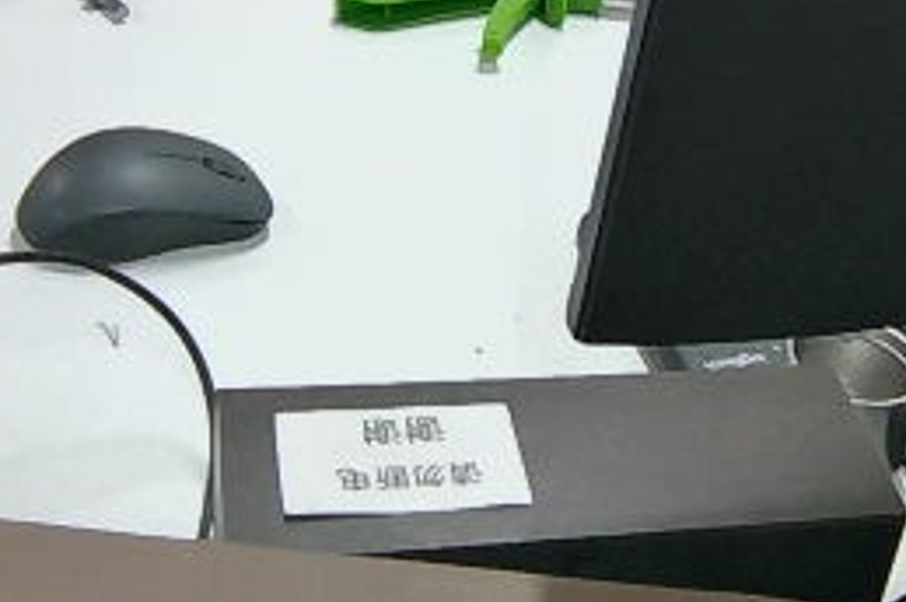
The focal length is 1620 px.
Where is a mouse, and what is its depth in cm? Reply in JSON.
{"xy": [127, 194], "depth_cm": 70.8}
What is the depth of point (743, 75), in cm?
44.9
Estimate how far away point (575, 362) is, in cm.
70.0
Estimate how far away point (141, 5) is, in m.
0.910
